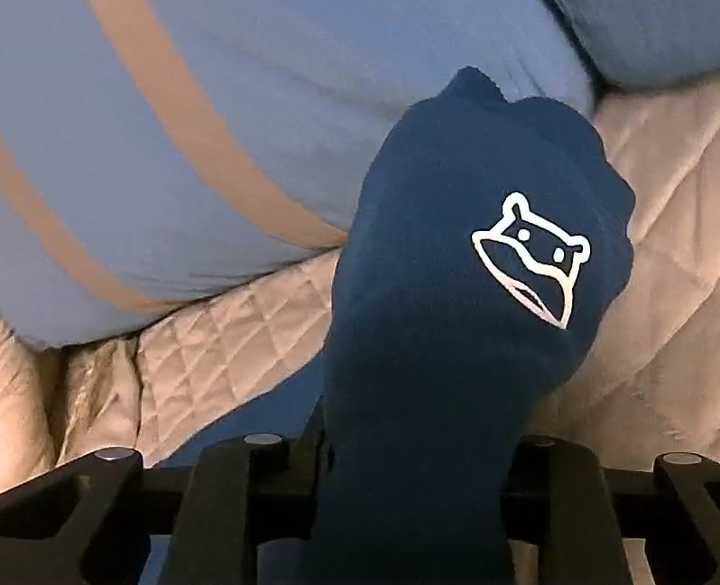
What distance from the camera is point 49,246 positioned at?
0.514 m

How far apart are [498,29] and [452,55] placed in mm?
24

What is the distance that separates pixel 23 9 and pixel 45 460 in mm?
428

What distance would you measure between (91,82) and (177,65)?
7.7 centimetres

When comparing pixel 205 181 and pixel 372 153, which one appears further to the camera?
pixel 205 181

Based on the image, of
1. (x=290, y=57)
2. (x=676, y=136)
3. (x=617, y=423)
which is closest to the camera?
(x=617, y=423)

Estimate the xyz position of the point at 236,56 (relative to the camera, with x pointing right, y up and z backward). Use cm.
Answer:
(-6.5, 12.0, -33.0)

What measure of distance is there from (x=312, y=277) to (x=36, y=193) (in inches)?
9.02

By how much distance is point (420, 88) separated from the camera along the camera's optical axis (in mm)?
297

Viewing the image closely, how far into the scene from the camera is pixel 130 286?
52.0cm

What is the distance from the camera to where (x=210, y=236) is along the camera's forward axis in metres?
0.443

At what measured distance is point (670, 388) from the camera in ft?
0.706

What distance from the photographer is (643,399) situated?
221 mm

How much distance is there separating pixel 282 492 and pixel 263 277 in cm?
41.6

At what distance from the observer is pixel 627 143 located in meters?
0.281

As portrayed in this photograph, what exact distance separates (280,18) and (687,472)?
284mm

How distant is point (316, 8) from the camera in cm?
29.5

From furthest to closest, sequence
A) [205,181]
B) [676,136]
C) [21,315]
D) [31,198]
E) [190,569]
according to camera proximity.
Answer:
1. [21,315]
2. [31,198]
3. [205,181]
4. [676,136]
5. [190,569]

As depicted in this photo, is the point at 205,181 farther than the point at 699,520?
Yes

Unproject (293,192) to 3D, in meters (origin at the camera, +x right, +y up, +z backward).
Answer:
(-0.038, 0.057, -0.384)

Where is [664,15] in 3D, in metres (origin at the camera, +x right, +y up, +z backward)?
(0.121, 0.110, -0.235)

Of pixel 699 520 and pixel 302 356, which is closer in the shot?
pixel 699 520

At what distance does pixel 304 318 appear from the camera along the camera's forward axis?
0.437 meters
